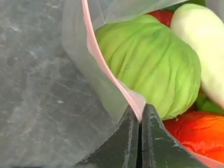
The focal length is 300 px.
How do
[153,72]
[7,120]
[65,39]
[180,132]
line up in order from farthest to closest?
[65,39] > [7,120] > [180,132] > [153,72]

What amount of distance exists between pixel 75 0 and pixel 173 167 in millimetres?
355

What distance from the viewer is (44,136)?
0.356 metres

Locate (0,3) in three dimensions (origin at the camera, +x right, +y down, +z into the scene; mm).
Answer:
(-140, -102, 397)

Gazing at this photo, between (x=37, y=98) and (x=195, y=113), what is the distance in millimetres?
193

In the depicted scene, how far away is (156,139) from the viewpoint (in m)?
0.099

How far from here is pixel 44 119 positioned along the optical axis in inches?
14.24

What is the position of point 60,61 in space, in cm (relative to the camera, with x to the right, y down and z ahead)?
(-6.2, -2.8, 38.6)

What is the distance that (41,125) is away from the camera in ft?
1.177

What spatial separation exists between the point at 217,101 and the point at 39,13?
0.853ft

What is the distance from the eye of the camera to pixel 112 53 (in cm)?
22.8

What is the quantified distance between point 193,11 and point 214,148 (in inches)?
4.44

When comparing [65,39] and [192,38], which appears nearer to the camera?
[192,38]

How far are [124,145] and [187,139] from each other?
0.164 meters

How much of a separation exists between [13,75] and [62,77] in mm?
56

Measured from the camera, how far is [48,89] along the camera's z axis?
373 mm

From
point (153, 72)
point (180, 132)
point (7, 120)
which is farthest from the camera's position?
point (7, 120)

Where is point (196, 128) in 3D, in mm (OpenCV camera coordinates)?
(71, 37, 247)

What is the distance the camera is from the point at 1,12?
0.394m

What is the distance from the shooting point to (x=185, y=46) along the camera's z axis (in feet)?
0.770

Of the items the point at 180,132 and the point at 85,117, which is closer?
the point at 180,132

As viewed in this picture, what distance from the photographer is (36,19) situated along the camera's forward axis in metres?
0.398
